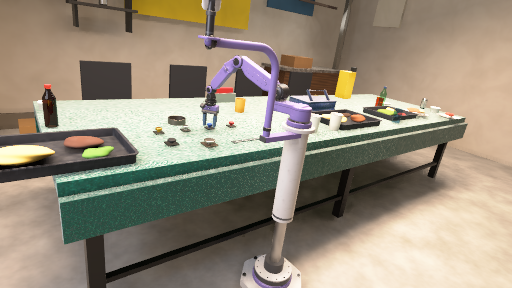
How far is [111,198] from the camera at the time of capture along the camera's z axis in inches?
46.13

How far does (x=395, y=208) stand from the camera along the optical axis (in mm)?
2865

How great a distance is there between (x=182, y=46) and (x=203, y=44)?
0.350 m

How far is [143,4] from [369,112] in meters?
3.085

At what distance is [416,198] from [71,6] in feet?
14.469

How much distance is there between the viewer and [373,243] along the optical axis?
90.44 inches

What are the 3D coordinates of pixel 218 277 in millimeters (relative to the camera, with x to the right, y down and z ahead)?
(-223, 793, 1787)

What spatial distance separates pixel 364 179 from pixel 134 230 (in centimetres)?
247.5

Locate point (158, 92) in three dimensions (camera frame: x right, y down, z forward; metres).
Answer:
(-1.453, -0.768, 4.483)

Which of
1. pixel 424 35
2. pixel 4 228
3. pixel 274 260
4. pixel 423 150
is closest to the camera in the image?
pixel 274 260

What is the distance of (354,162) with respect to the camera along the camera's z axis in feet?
7.258

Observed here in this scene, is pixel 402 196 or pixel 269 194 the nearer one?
pixel 269 194

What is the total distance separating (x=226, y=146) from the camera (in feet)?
5.336

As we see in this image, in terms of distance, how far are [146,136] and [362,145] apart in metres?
1.487

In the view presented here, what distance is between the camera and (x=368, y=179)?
3.434 metres

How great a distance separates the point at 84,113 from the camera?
1.857m

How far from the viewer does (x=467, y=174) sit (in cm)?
400.3

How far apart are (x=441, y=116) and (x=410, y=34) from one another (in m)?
2.889

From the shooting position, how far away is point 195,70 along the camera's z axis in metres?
3.578

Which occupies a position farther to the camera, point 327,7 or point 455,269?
point 327,7

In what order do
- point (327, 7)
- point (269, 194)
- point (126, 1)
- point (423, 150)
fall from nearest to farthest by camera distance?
point (269, 194) → point (126, 1) → point (423, 150) → point (327, 7)

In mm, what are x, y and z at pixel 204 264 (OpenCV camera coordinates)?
(-321, 750, 1872)
